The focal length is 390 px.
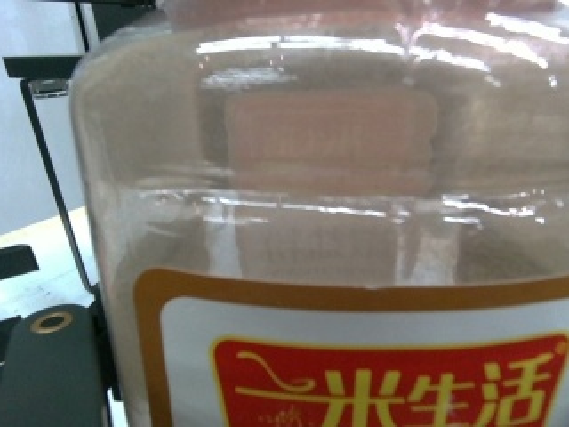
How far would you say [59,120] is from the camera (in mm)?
1709

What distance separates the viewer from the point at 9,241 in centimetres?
51.1

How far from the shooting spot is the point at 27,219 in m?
1.73

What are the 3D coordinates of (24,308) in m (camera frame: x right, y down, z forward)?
(-0.245, 0.090, 0.371)

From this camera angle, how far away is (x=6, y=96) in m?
1.57

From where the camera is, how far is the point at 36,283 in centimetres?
41.0

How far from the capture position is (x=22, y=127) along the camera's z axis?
162.7cm

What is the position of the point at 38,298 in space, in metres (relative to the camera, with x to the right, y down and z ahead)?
(-0.241, 0.083, 0.385)

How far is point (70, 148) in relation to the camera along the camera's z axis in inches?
69.44

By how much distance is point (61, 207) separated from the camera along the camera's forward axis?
35.2cm

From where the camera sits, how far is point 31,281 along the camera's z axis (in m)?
0.41
